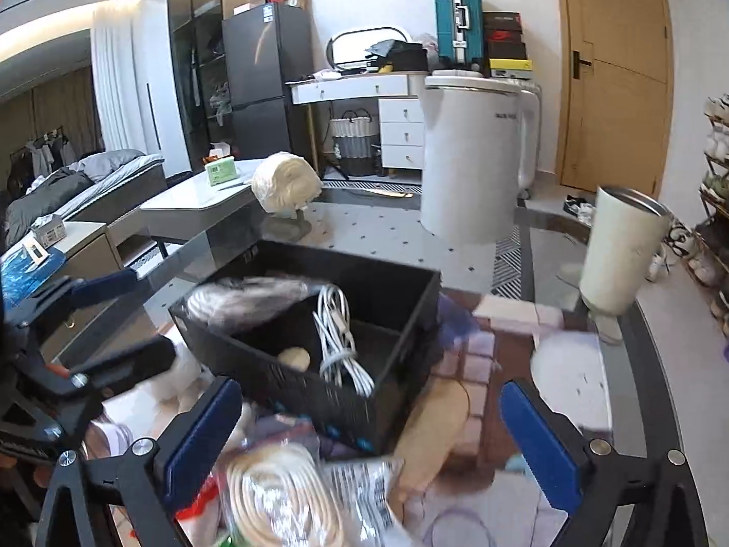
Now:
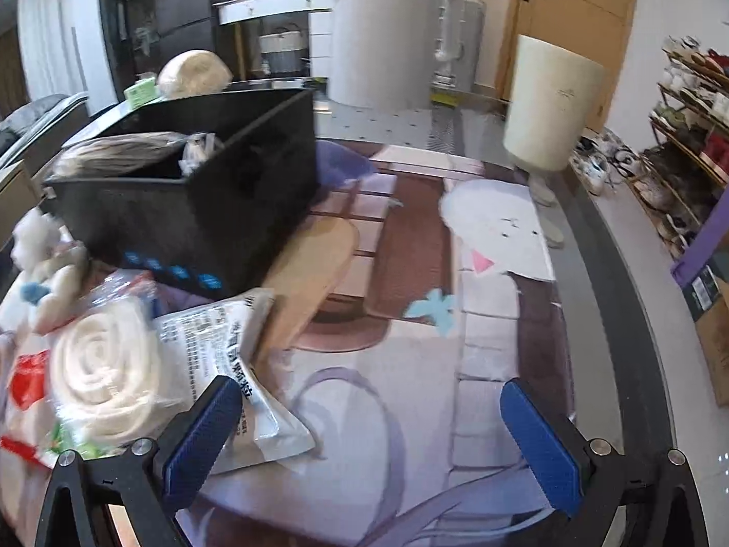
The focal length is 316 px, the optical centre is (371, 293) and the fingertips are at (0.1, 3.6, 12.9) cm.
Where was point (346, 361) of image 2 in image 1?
[463, 502]
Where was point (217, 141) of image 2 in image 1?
[348, 305]
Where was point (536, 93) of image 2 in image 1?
[611, 248]
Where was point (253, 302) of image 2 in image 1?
[392, 466]
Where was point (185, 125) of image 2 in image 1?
[306, 266]
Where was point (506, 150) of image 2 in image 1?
[581, 294]
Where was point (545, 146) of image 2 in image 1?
[617, 295]
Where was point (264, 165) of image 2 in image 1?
[411, 357]
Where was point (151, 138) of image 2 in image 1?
[285, 290]
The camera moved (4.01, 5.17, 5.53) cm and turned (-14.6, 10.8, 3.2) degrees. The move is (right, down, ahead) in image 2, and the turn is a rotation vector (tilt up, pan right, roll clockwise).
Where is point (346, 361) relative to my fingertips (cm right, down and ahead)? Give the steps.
Same point in image 1: (463, 502)
Lens distortion: too large to triangulate
Estimated depth ≈ 13.5 cm
Right of the camera = (x - centre x) * depth / focal length = (346 - 371) * 13.5 / 316 = -1.1 cm
Down from the camera = (y - centre y) * depth / focal length = (361 - 293) * 13.5 / 316 = 2.9 cm
From the fingertips = (right, down, depth) - fingertips = (-1.1, 2.9, 13.5) - (0.1, 3.6, 12.9) = (-1.2, -0.7, 0.6) cm
Between the fingers? maybe
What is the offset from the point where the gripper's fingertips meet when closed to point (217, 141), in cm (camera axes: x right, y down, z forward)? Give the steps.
Same point in image 1: (348, 305)
Lens distortion: too large to triangulate
Estimated depth ≈ 20.0 cm
Right of the camera ≈ -11.9 cm
Down from the camera ≈ -11.6 cm
From the fingertips = (right, down, depth) - fingertips = (-11.9, -11.6, 20.0) - (0.1, 3.6, 12.9) = (-12.0, -15.2, 7.1) cm
Between the fingers? no
